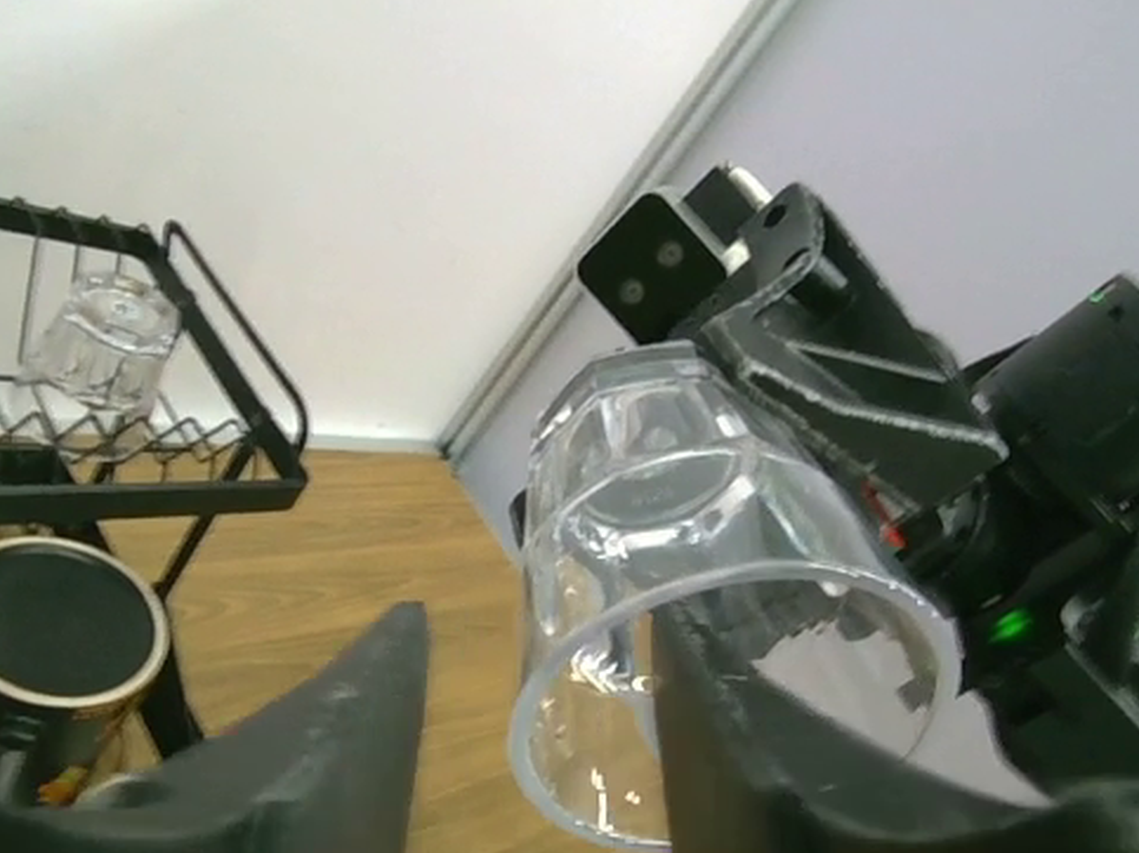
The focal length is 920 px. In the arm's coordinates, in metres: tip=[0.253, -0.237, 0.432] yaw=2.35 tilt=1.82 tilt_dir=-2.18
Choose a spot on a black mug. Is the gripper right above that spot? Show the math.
Black mug: pixel (38, 651)
Going straight down, the gripper lands at: (530, 618)
Error right in the picture ≈ -0.085 m
Error up in the picture ≈ 0.201 m, ignoring height (the point only appears below the landing spot because of the viewpoint)
Picture right, in the arm's axes = (cos(yaw), sin(yaw)) = (cos(2.35), sin(2.35)) = (-0.703, 0.711)
Picture up, in the arm's axes = (-sin(yaw), cos(yaw)) = (-0.711, -0.703)
Move = error right × picture right + error up × picture up = -0.085 × (-0.703, 0.711) + 0.201 × (-0.711, -0.703) = (-0.083, -0.202) m
Target = tip + move = (0.253, -0.237) + (-0.083, -0.202) = (0.170, -0.439) m
Length of the move = √((-0.083)² + (-0.202)²) = 0.218 m
Lined up (within 0.02 m)? 0.218 ≥ 0.02, so no
